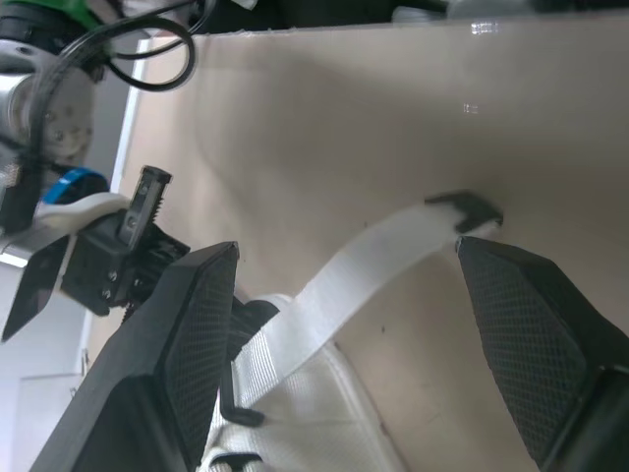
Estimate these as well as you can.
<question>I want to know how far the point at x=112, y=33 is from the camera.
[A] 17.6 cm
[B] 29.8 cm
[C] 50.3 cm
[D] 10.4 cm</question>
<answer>[A] 17.6 cm</answer>
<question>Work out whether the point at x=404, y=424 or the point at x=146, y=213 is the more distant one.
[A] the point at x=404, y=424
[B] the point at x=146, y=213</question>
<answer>[B] the point at x=146, y=213</answer>
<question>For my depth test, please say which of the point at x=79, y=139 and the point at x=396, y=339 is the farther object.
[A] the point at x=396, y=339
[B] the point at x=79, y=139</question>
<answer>[B] the point at x=79, y=139</answer>
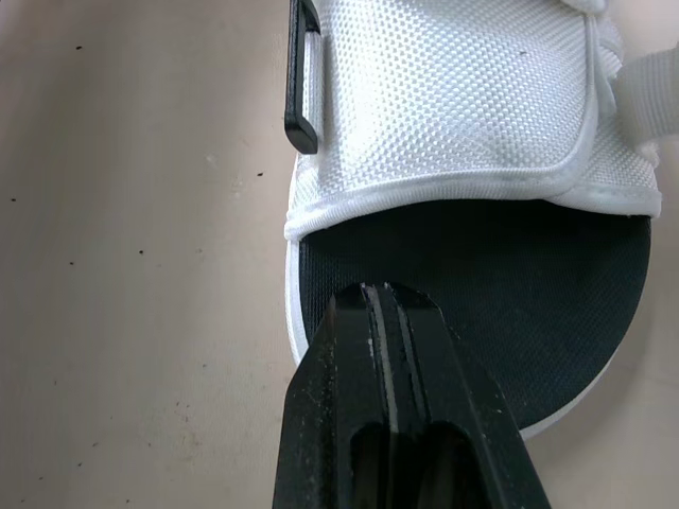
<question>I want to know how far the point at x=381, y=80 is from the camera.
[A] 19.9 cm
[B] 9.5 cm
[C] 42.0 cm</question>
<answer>[B] 9.5 cm</answer>
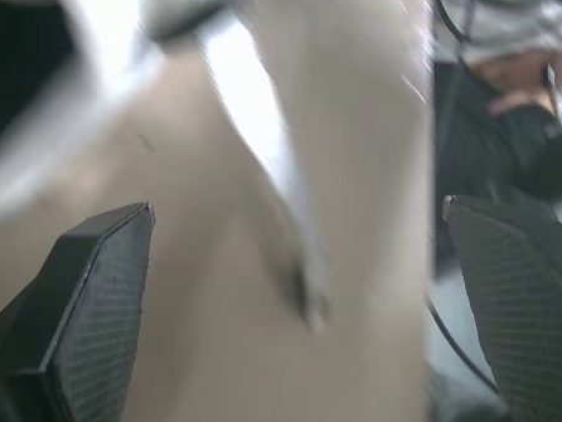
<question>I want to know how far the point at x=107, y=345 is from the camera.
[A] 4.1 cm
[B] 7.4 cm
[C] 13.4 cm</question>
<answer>[B] 7.4 cm</answer>
